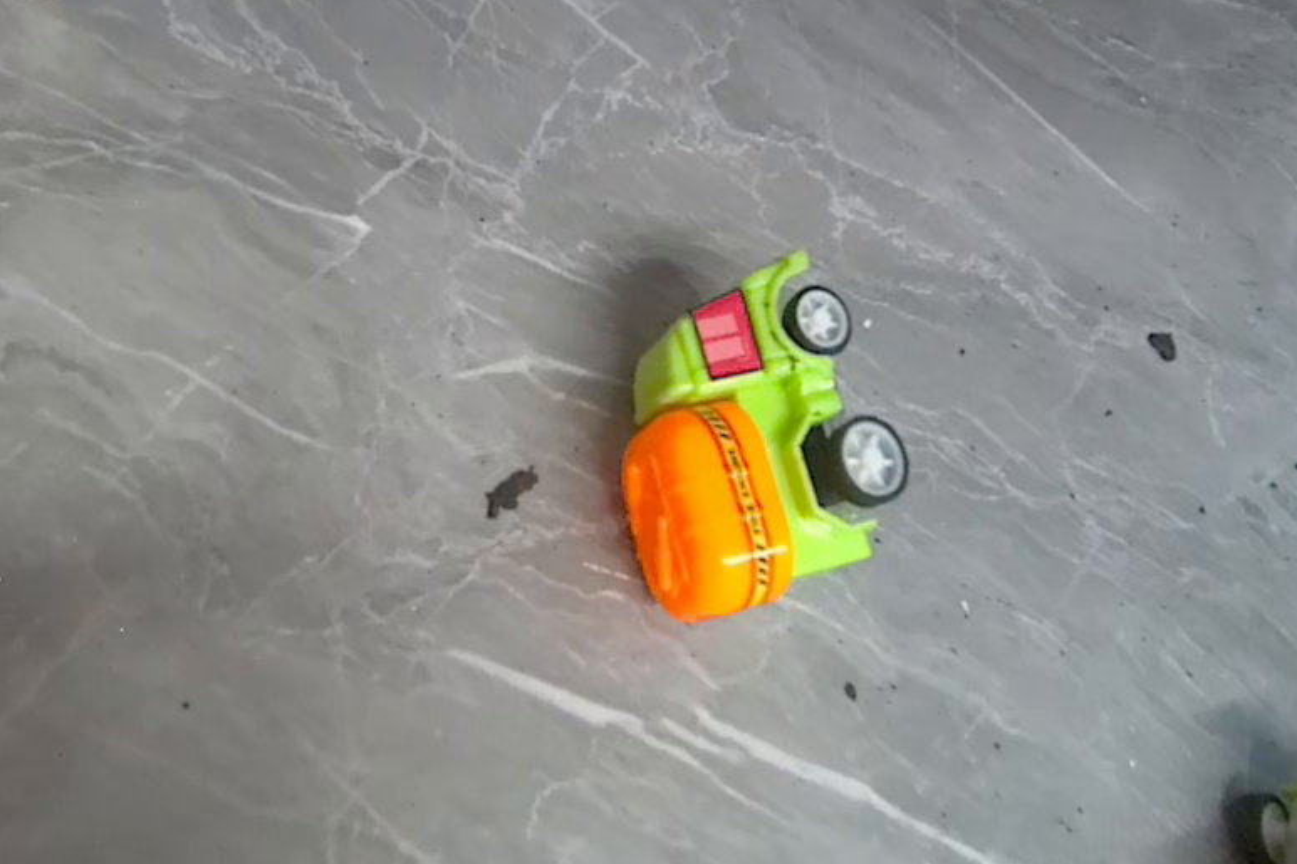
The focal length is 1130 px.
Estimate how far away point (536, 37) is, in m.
0.215
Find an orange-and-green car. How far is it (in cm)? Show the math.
Pixel: (759, 443)
Opposite edges: (621, 491), (843, 405)
Size in the image = √((843 − 621)² + (491 − 405)²) = 238 px
Actual size ≈ 3.6 cm
Depth = focal length × actual size / size in the image = 1130 × 3.6 / 238 = 17.1 cm
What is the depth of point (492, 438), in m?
0.182
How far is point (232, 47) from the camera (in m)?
0.191
